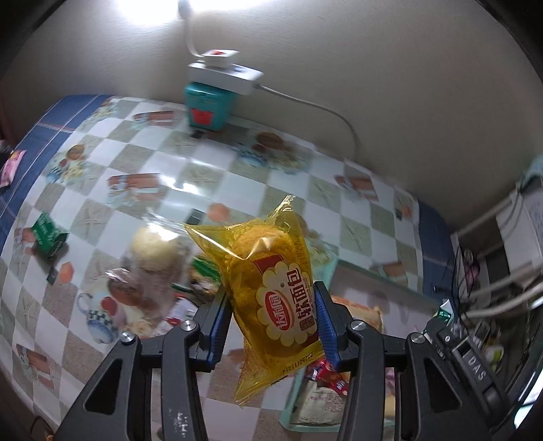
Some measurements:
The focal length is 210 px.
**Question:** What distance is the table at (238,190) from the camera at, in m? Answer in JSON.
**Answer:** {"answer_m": 0.306}

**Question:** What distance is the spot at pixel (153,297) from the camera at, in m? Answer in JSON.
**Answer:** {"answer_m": 0.212}

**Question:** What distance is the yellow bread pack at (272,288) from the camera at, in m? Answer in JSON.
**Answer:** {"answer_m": 0.095}

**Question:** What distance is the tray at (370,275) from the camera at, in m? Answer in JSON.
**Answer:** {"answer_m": 0.281}

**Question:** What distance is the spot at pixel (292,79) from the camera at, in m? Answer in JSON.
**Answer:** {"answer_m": 0.294}

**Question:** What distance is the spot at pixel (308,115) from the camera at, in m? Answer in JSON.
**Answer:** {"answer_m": 0.353}

